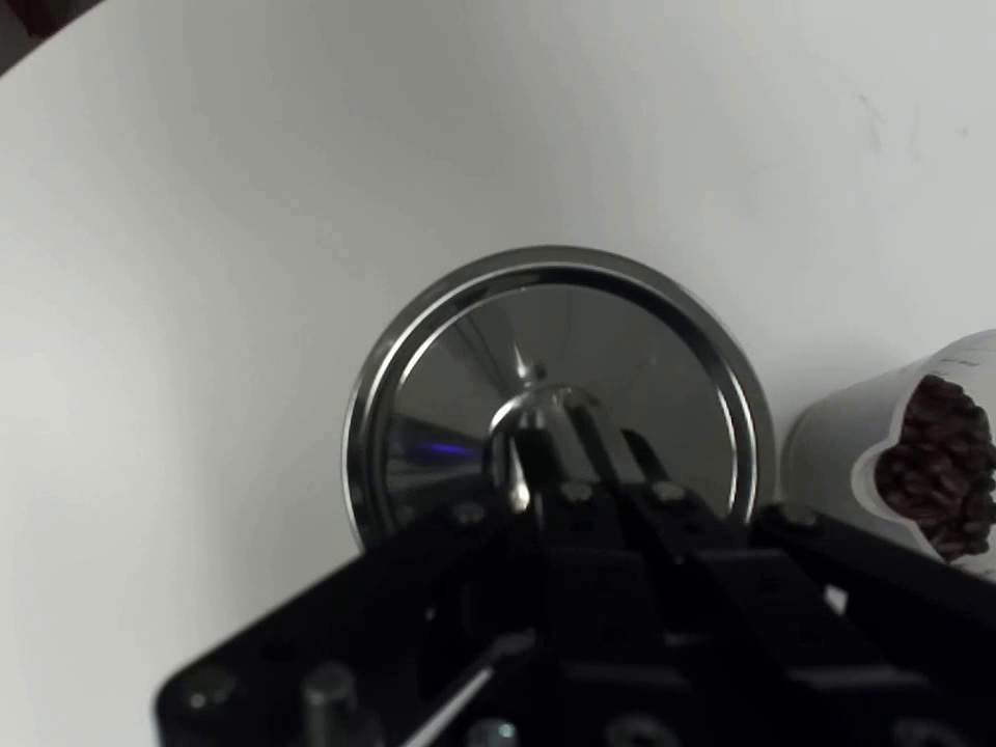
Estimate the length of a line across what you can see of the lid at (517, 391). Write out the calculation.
True size ≈ 10.5 cm
Endpoints: (351, 403), (754, 376)
Apparent size = √((754 - 351)² + (403 - 376)²) = 404 px
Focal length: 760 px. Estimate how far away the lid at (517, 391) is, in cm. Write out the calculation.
Depth = focal length × true size / apparent size = 760 × 10.5 / 404 = 19.8 cm
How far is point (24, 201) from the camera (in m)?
0.333
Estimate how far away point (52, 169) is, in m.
0.336
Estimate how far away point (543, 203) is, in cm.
33.5
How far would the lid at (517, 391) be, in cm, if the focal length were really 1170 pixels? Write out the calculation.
Depth = focal length × true size / apparent size = 1170 × 10.5 / 404 = 30.4 cm
